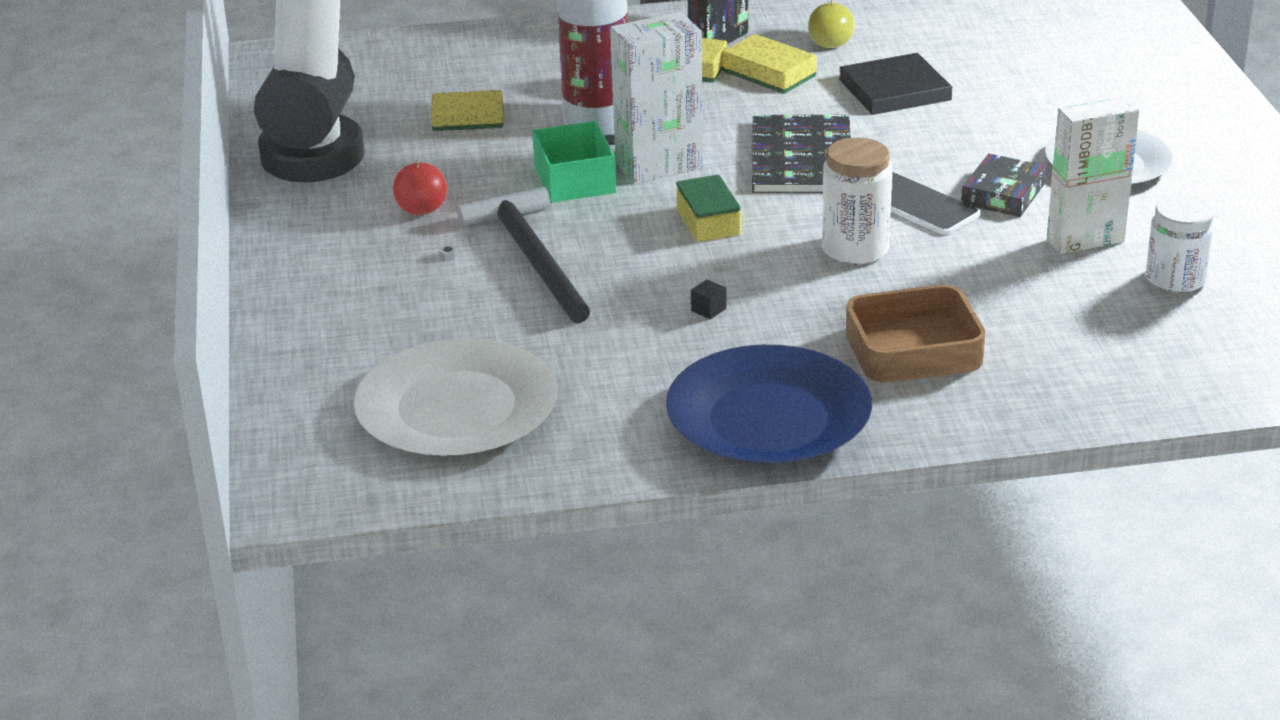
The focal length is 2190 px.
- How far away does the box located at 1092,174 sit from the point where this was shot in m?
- 2.51 m
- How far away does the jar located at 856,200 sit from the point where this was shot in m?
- 2.49 m
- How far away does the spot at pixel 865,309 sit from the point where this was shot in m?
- 2.43 m
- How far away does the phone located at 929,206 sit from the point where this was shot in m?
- 2.64 m
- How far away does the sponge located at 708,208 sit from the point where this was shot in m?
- 2.59 m
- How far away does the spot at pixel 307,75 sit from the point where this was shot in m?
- 2.69 m
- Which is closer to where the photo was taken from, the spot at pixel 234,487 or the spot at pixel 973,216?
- the spot at pixel 234,487
